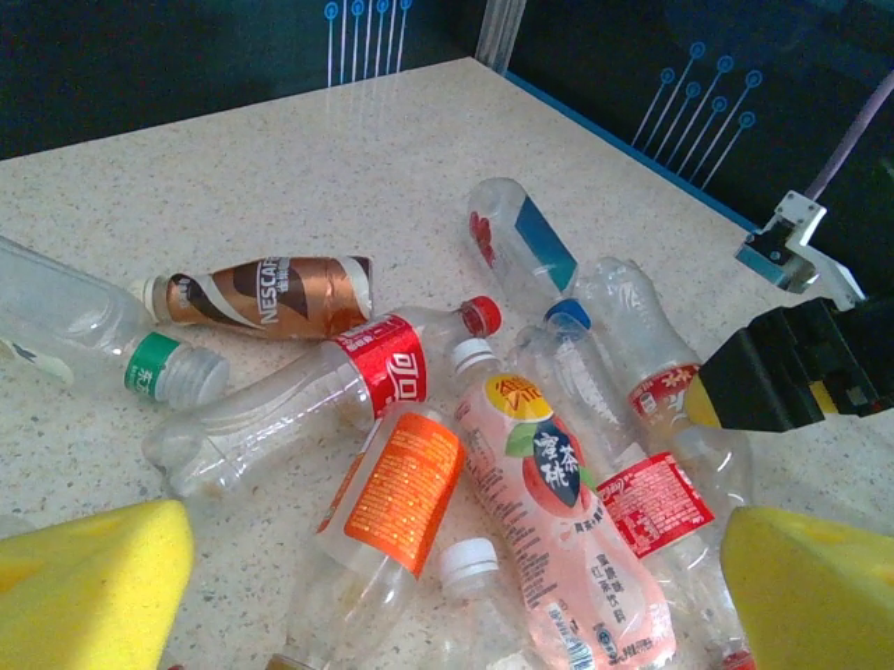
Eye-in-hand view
Query: If this image were rotated 180 degrees, which side of the red-label bottle @ 377,365 would the gripper be on, left or right?
Result: left
Query: To nest the pink peach-tea bottle @ 559,515 onto the orange-label bottle @ 398,496, which horizontal direction must the pink peach-tea bottle @ 559,515 move as the camera sees it: left or right?
Result: left
Query: From the camera's view, the space between the red-label bottle @ 377,365 and the pink peach-tea bottle @ 559,515 lies on which side of the red-label bottle @ 377,365, left or right?
Result: right
